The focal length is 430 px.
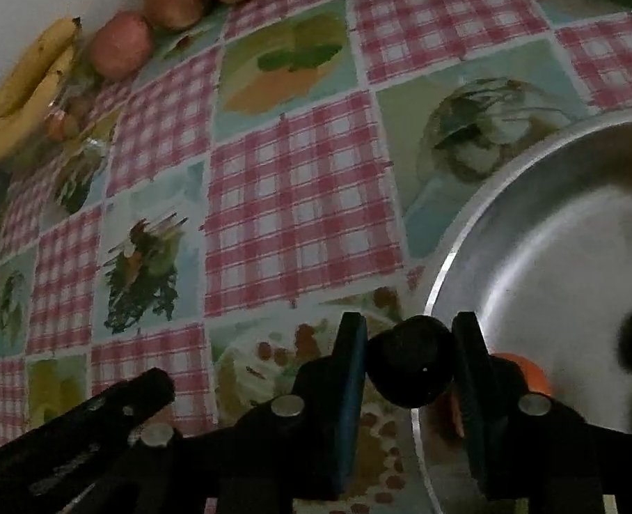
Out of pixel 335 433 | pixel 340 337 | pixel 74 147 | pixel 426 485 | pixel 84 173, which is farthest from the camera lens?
pixel 74 147

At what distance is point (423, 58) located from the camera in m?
0.247

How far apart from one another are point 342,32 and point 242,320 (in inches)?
8.52

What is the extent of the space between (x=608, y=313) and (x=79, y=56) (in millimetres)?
573

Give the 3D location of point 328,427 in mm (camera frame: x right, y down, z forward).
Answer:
(1, 33, 80)

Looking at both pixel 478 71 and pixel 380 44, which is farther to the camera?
pixel 380 44

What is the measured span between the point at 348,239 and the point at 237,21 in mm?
269

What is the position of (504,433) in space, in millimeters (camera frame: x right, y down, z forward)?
(34, 35, 71)

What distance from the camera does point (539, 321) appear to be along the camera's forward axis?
16.9 centimetres

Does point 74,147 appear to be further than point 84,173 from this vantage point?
Yes

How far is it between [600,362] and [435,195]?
0.118 m

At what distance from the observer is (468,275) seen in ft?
0.564

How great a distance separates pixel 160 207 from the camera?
310 millimetres

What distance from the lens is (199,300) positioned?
0.262m

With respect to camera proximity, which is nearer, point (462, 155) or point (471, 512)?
point (471, 512)

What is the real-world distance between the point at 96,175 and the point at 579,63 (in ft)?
1.353

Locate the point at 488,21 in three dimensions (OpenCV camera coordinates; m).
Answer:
(0.110, -0.156, 0.235)

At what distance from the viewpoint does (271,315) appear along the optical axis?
9.21 inches

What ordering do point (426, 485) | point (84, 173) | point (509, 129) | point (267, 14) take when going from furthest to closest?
point (84, 173)
point (267, 14)
point (509, 129)
point (426, 485)

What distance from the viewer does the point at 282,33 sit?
1.052 feet

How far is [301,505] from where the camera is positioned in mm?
192

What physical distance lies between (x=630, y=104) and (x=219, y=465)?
9.71 inches

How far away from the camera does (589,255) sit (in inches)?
6.53
